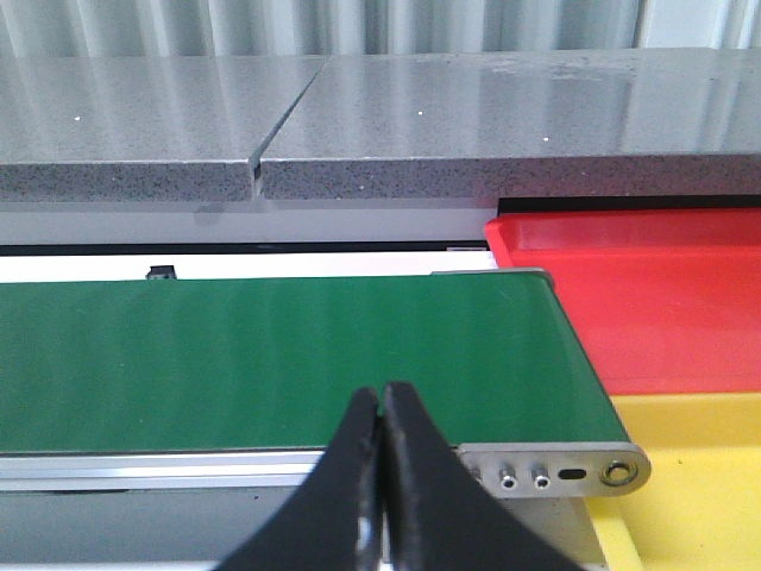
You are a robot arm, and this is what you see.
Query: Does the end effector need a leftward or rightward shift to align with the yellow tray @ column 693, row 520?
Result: Right
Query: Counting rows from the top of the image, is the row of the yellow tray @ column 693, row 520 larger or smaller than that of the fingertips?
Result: Larger
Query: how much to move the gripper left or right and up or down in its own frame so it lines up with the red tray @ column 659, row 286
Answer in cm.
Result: Right: 23.2 cm, then down: 11.5 cm
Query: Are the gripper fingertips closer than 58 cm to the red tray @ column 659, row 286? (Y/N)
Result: Y
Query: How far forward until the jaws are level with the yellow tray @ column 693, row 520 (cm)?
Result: 13.6 cm
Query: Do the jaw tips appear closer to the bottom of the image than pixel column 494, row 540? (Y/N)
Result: N
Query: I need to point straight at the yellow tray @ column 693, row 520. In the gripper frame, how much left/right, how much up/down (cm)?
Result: Right: 15.4 cm, then down: 14.9 cm
